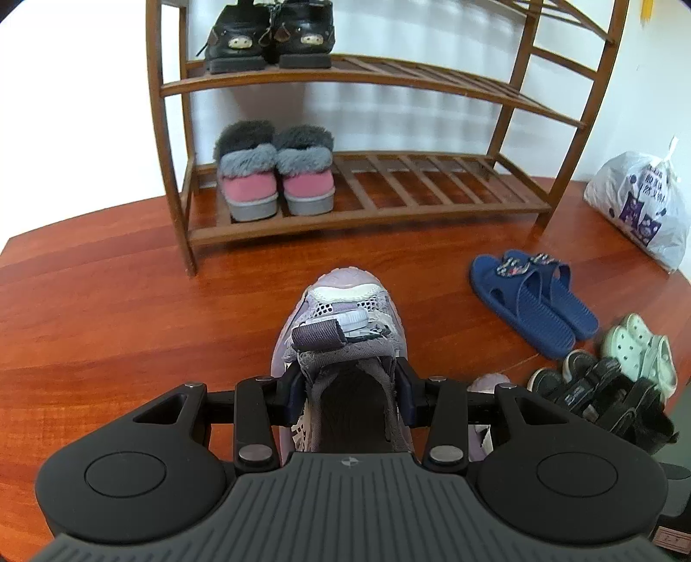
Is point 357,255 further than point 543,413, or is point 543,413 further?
point 357,255

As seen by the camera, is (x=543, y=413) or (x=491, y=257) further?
(x=491, y=257)

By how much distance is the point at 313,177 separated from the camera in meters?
0.40

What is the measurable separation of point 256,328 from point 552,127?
90.1 cm

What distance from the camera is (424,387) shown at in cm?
10.4

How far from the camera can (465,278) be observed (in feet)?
1.52

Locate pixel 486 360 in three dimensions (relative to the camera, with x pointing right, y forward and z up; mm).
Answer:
(164, 364, -93)

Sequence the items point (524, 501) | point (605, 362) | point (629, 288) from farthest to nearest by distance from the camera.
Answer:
point (629, 288)
point (605, 362)
point (524, 501)

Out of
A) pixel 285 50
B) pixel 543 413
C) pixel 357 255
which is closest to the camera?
pixel 543 413

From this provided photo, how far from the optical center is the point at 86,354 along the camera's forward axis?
288mm

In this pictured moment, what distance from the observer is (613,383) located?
0.945 ft

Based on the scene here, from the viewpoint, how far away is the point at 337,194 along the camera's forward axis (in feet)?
1.91

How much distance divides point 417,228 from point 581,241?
429mm

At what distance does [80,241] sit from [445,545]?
2.080 ft

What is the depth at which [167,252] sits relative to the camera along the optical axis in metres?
0.43

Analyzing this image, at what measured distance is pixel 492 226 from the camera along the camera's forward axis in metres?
0.58

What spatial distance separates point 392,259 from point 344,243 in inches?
2.98

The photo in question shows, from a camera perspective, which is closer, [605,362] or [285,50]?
[285,50]

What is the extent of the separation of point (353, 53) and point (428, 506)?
0.60 meters

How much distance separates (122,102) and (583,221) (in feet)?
3.47

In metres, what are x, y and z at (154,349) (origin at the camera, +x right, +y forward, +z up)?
(-0.226, 0.316, -0.074)

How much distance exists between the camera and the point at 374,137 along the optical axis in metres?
0.60

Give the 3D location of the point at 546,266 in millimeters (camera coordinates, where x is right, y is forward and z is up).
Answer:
(291, 425, 26)
